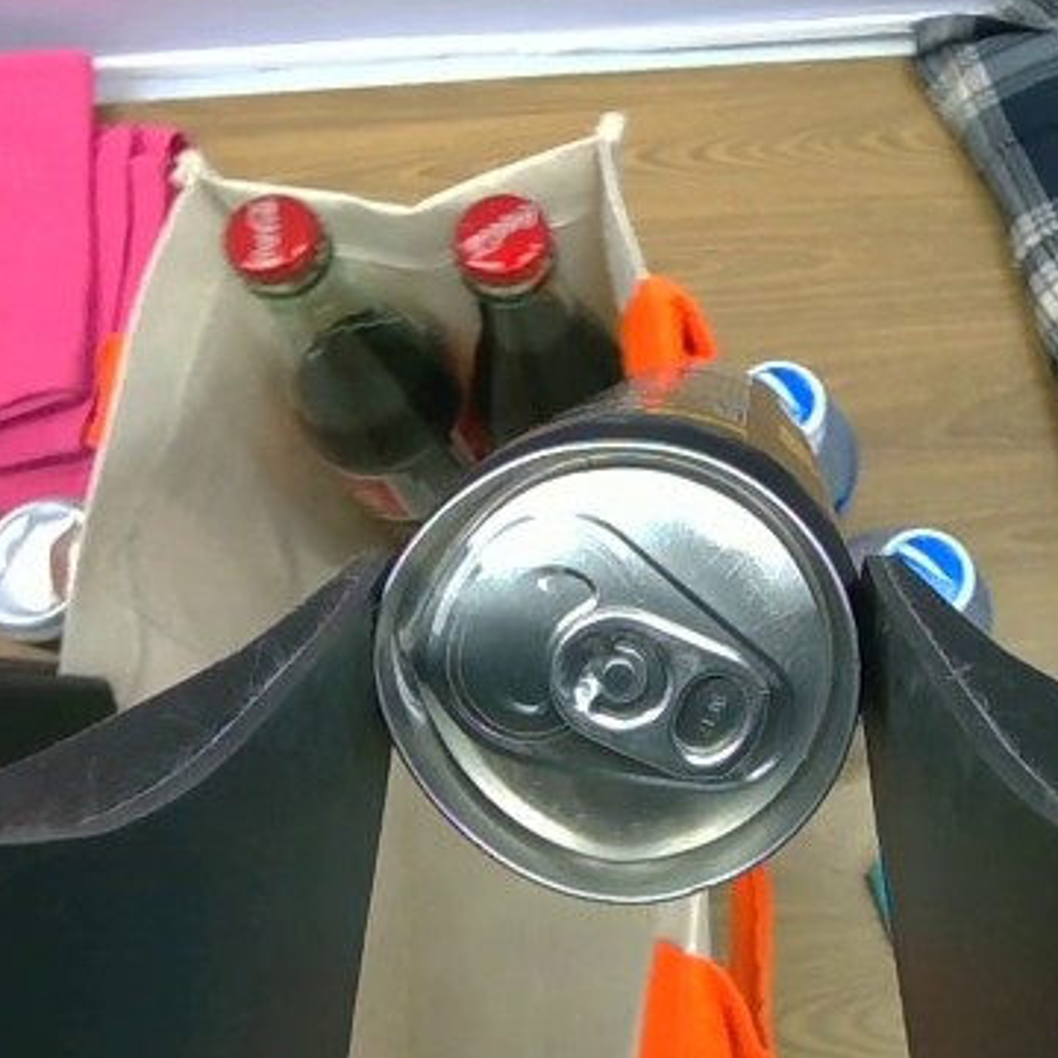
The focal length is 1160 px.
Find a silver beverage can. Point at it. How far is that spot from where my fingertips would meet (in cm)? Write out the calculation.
Where the fingertips would meet: pixel (630, 585), depth ≈ 14.9 cm
Silver beverage can: pixel (621, 645), depth ≈ 12.7 cm
Ahead = object depth - fingertip depth = 12.7 - 14.9 = -2.2 cm
Right of the fingertips ≈ 0.0 cm
Down from the fingertips ≈ 0.4 cm
Total distance = sqrt(ahead^2 + right^2 + down^2) = sqrt((-2.2)^2 + 0.0^2 + 0.4^2) = 2.2 cm
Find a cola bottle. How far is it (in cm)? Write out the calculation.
Pixel: (380, 398)
Edge pixels: (292, 393), (399, 311)
Apparent size = sqrt((399 - 292)^2 + (393 - 311)^2) = 135 px
Physical size ≈ 4.5 cm
Depth = focal length * physical size / apparent size = 1160 * 4.5 / 135 = 38.7 cm
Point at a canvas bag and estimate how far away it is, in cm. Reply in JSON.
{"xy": [524, 1006], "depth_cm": 49.4}
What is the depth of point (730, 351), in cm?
61.5
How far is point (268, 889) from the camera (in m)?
0.091
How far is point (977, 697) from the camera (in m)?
0.095
